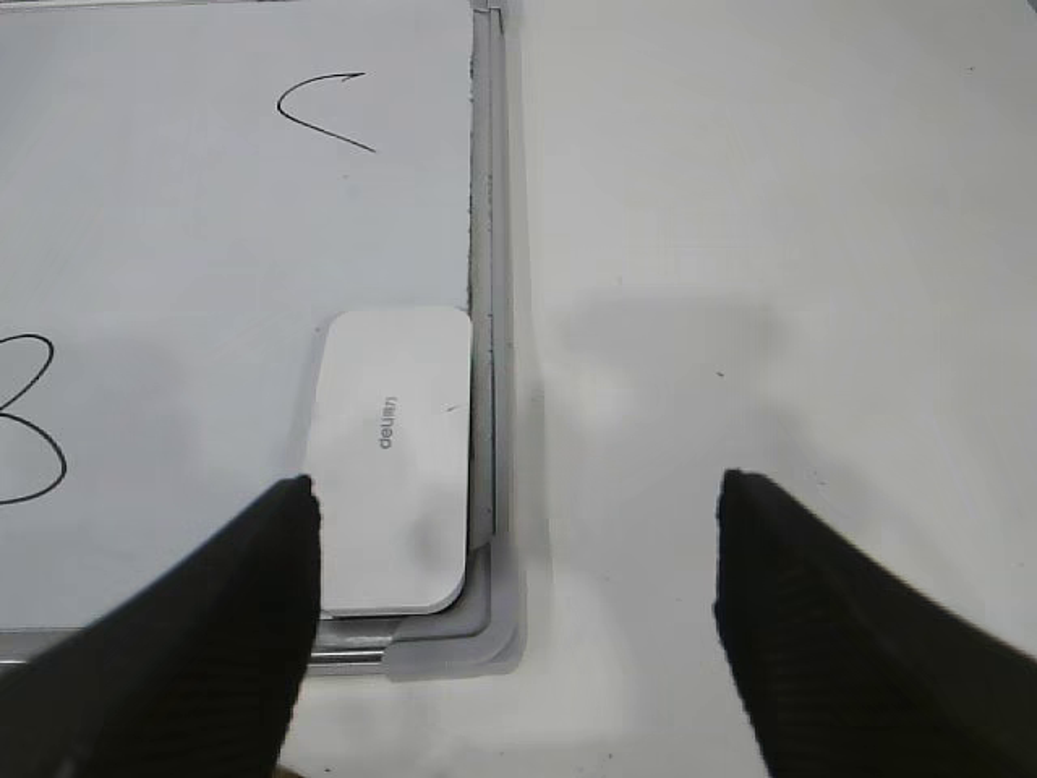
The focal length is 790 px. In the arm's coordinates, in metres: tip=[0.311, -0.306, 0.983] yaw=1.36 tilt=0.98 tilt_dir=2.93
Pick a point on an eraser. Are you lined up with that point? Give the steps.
Eraser: pixel (396, 461)
Going straight down, the gripper lands at: (509, 713)
Gap right in the image ≈ -0.041 m
Gap up in the image ≈ 0.082 m
Image right, in the arm's axes = (cos(yaw), sin(yaw)) = (cos(1.36), sin(1.36)) = (0.209, 0.978)
Image up, in the arm's axes = (-sin(yaw), cos(yaw)) = (-0.978, 0.209)
Move = gap right * image right + gap up * image up = -0.041 * (0.209, 0.978) + 0.082 * (-0.978, 0.209) = (-0.089, -0.023) m
New position = tip + move = (0.311, -0.306) + (-0.089, -0.023) = (0.222, -0.329) m
Distance to move = sqrt((-0.089)^2 + (-0.023)^2) = 0.092 m
Lined up (within 0.02 m)? 0.092 >= 0.02, so no
